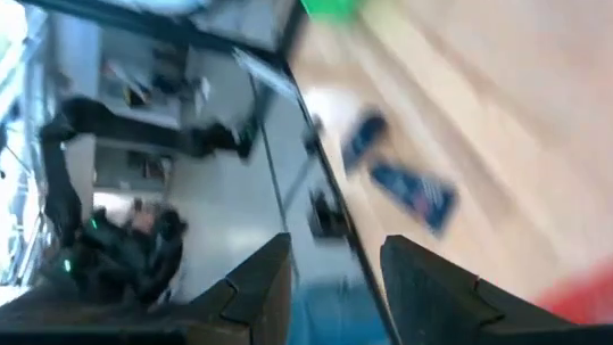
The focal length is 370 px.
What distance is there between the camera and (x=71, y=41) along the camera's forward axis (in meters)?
4.001

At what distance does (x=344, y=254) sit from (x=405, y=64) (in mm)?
250

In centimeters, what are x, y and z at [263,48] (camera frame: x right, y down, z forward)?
(-8.9, -25.2, 75.7)

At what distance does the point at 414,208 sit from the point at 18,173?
15.133 ft

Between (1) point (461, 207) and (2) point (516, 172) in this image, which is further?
(1) point (461, 207)

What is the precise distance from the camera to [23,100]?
3.814 metres

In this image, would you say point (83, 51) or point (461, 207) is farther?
point (83, 51)

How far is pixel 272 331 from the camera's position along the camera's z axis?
0.071 meters

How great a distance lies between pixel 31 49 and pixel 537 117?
190.55 inches

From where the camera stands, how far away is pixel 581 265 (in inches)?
9.41

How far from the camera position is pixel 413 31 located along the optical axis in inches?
16.73

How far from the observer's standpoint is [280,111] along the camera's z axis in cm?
79.4

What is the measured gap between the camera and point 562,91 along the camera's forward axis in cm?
26.7

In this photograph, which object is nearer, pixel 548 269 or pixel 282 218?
pixel 548 269

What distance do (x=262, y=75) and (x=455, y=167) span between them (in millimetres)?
484

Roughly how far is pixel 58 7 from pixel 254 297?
725 millimetres

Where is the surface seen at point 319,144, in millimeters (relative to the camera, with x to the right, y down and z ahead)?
(20, -46, 605)

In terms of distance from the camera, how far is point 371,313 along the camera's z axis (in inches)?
16.67

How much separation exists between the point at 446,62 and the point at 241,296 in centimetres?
36.8

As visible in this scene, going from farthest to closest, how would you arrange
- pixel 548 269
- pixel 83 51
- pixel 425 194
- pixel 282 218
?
pixel 83 51, pixel 282 218, pixel 425 194, pixel 548 269

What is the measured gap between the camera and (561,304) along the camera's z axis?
246 millimetres

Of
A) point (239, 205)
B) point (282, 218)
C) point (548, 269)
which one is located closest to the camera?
point (548, 269)

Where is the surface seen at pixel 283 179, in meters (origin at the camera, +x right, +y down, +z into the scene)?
(-0.173, 0.054, 2.775)
